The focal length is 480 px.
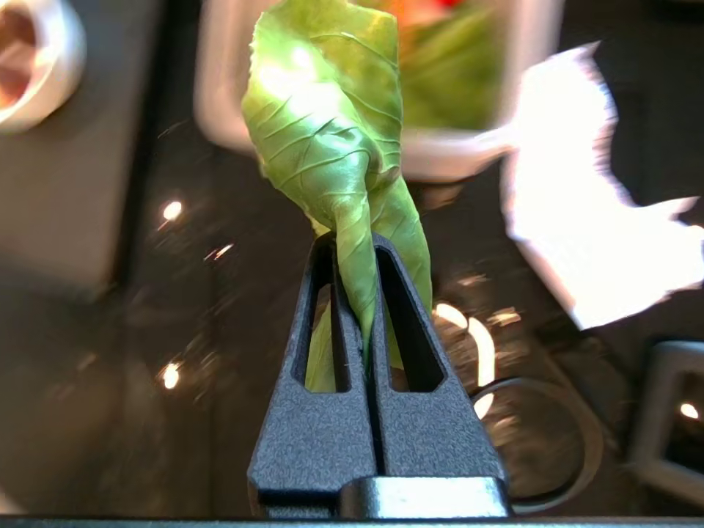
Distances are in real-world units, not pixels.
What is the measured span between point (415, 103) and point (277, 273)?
0.143m

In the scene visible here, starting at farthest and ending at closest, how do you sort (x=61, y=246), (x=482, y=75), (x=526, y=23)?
(x=61, y=246), (x=482, y=75), (x=526, y=23)

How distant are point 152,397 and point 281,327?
0.366ft

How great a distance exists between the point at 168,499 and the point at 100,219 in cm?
21.3

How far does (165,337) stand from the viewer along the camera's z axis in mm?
329

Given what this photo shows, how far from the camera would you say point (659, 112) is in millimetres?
300

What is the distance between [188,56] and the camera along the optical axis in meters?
0.326

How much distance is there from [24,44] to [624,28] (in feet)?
1.335

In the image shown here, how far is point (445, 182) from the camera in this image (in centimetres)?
31.4

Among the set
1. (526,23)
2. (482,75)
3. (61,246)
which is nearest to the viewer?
(526,23)

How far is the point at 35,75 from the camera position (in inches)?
12.60

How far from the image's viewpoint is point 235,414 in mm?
326

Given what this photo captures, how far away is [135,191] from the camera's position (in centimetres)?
32.7

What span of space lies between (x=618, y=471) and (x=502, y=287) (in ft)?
0.449

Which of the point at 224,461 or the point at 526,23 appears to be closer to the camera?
the point at 526,23

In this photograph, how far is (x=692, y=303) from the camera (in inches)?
11.82

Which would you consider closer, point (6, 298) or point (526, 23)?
point (526, 23)

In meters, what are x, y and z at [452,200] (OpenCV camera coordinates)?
(0.065, -0.042, 0.314)

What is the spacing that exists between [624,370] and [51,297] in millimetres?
402

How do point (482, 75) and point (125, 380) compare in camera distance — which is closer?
point (482, 75)

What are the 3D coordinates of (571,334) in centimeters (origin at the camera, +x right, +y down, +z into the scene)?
(14.0, 4.5, 31.0)

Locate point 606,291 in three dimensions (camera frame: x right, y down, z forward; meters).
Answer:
(0.149, 0.016, 0.287)

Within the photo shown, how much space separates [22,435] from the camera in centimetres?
33.3
